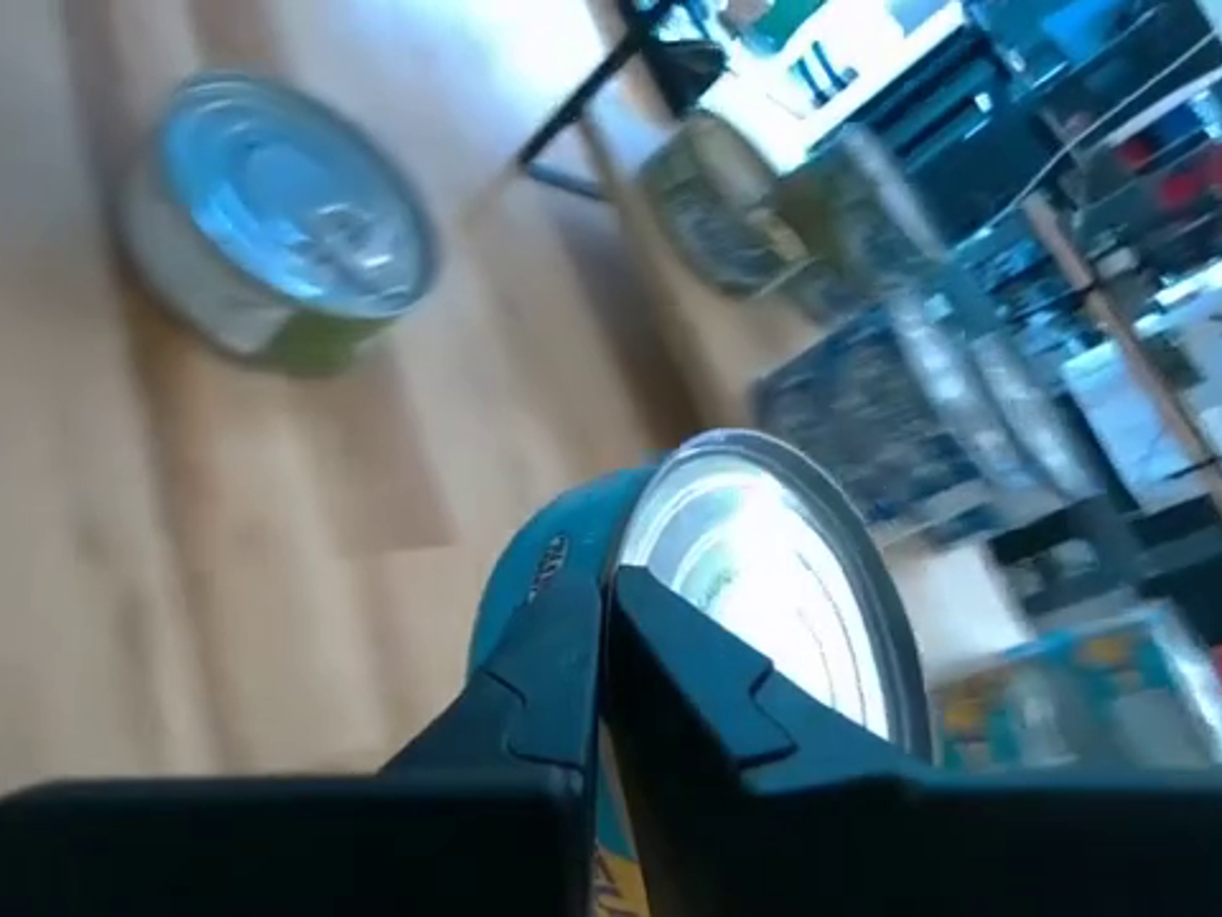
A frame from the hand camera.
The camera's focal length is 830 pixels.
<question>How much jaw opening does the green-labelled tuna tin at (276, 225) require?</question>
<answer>7.5 centimetres.</answer>
